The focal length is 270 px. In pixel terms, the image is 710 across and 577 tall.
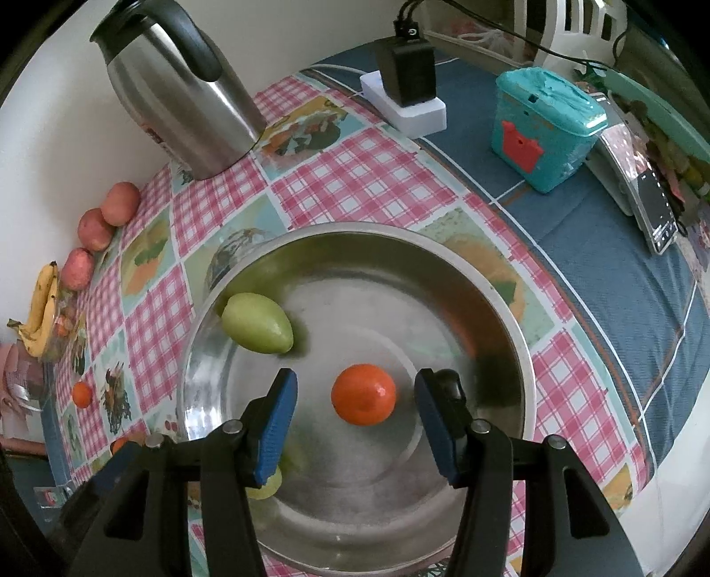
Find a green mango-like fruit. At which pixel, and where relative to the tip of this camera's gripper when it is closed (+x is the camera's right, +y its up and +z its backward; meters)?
(258, 329), offset (-0.060, 0.022, -0.031)

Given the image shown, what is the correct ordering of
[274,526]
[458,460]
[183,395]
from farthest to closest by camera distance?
[183,395] → [274,526] → [458,460]

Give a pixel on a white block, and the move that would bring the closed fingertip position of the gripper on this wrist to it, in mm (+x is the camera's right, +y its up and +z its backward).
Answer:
(419, 117), offset (56, 201, -64)

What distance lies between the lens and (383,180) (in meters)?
0.204

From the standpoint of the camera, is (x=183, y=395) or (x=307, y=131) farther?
(x=307, y=131)

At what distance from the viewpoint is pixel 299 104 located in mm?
270

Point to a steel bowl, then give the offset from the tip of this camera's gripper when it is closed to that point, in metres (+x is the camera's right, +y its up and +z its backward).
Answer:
(510, 320), offset (0.080, 0.029, 0.004)

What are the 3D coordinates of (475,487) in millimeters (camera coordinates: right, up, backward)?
(29, -43, -49)

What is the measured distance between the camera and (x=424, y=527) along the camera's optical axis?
12.2 cm

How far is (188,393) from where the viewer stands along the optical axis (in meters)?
0.163

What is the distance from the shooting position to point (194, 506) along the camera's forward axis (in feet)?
0.540

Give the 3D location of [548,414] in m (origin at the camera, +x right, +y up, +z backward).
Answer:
(0.123, -0.069, -0.130)

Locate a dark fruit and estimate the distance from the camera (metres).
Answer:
(451,384), 0.134 metres

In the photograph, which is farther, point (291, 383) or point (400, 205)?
point (400, 205)

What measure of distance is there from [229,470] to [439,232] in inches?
7.18

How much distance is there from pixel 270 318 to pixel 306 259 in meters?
0.046

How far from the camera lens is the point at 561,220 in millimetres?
162

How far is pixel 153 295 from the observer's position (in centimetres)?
23.6

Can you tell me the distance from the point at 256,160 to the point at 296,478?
298mm

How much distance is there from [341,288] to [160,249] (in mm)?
232

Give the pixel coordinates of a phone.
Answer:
(657, 213)

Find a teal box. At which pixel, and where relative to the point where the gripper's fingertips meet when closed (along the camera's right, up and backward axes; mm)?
(542, 129), offset (125, 154, 9)

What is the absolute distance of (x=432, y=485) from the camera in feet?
0.447
